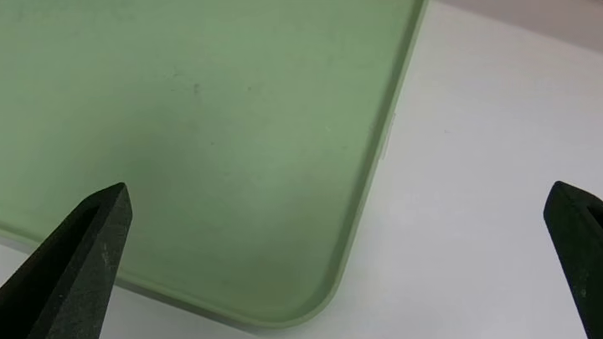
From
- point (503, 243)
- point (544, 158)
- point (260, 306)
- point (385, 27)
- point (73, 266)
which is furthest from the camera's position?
point (385, 27)

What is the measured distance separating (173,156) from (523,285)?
0.652ft

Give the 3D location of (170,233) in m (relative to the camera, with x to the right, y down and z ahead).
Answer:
(-0.068, 0.034, 0.278)

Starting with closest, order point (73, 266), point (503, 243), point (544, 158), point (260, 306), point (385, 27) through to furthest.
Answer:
point (73, 266) < point (260, 306) < point (503, 243) < point (544, 158) < point (385, 27)

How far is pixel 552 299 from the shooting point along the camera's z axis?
0.284 metres

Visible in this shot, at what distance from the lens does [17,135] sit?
29.1 cm

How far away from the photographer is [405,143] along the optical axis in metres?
0.311

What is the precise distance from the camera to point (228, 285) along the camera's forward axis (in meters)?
0.270

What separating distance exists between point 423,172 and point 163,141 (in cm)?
14.4

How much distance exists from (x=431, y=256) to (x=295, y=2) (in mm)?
172

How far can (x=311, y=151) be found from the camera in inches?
11.90

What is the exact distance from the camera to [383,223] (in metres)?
0.292

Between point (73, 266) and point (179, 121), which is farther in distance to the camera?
point (179, 121)

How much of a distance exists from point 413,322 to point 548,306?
73 mm

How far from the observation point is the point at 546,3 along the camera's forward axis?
1.169ft

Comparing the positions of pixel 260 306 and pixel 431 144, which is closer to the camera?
pixel 260 306

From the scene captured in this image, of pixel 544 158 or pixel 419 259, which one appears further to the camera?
pixel 544 158

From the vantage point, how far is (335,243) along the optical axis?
28.4cm

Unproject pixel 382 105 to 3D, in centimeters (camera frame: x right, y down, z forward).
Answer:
(4.6, -3.6, 31.7)

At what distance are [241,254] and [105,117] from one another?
10.8cm

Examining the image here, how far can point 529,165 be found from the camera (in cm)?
31.2

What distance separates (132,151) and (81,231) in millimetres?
199

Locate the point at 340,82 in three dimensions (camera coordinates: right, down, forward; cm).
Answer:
(2.2, -4.9, 32.1)
